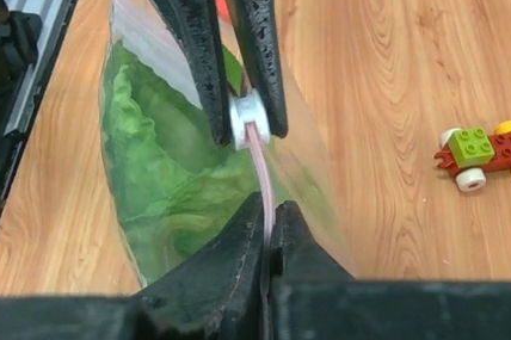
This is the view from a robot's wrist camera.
From the point of view of a person staring straight into this camera, is the toy-brick car at (x=491, y=153) toward their left or right? Answer: left
Suppose a cable pulls the toy-brick car at (x=491, y=153) and the slider at (x=250, y=118) toward the lens at the same speed. Does the toy-brick car at (x=491, y=153) arrive first? Answer: no
A vertical line sweeps across the photo from left to right. Which does it reach last, the slider at (x=250, y=118) or the toy-brick car at (x=491, y=153)? Answer: the toy-brick car
